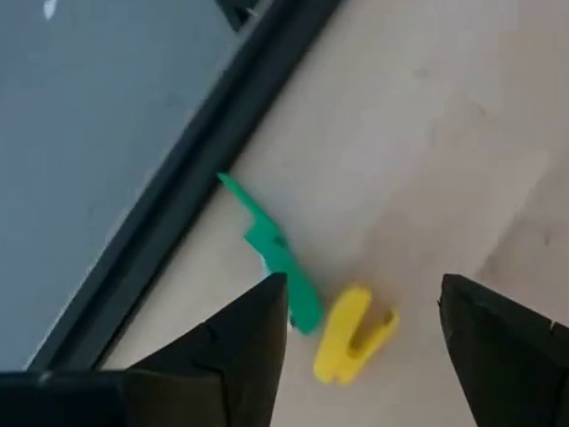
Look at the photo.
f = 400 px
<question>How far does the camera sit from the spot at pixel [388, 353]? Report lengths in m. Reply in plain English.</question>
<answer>Looking through the camera, the spot at pixel [388, 353] is about 0.159 meters away.</answer>
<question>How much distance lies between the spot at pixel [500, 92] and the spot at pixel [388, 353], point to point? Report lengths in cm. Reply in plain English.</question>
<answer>The distance separating the spot at pixel [500, 92] and the spot at pixel [388, 353] is roughly 11.7 centimeters.</answer>
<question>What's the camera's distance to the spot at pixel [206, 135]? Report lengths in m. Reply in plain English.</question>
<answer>From the lens, the spot at pixel [206, 135] is about 0.157 meters away.</answer>
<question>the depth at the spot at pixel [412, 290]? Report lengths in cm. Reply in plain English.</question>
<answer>Along the camera's viewing axis, the spot at pixel [412, 290] is 15.8 centimeters out.</answer>
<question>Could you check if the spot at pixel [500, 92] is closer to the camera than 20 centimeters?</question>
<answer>yes</answer>
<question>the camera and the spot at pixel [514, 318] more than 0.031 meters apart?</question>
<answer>yes</answer>
